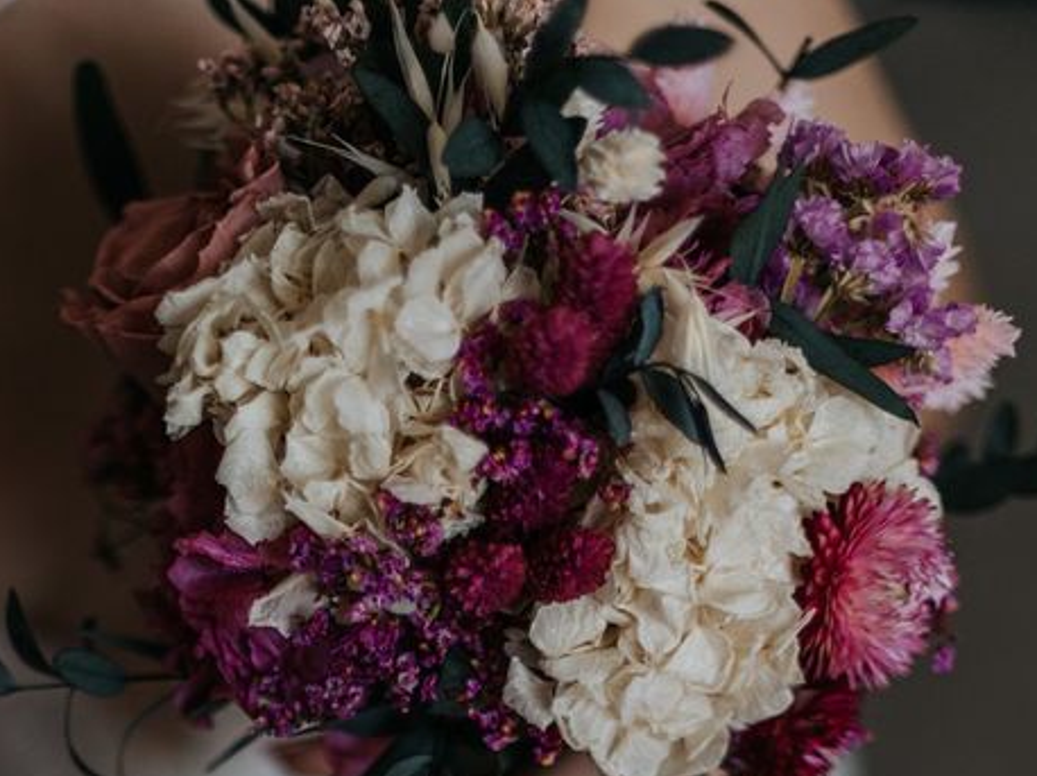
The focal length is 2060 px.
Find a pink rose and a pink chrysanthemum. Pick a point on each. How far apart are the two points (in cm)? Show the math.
Pink rose: at (161, 265), depth ≈ 45.9 cm
Pink chrysanthemum: at (872, 584), depth ≈ 44.8 cm
Difference in the image plane ≈ 17.1 cm
Depth difference = 45.9 - 44.8 = 1.1 cm
Distance = sqrt(difference in the image plane^2 + depth difference^2) = sqrt(17.1^2 + 1.1^2) = 17.1 cm
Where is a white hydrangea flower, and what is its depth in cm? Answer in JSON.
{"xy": [705, 559], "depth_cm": 43.7}
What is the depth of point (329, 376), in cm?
42.9
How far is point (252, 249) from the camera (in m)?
0.45
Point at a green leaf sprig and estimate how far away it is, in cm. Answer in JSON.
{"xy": [30, 652], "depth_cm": 49.5}
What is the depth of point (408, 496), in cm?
43.1
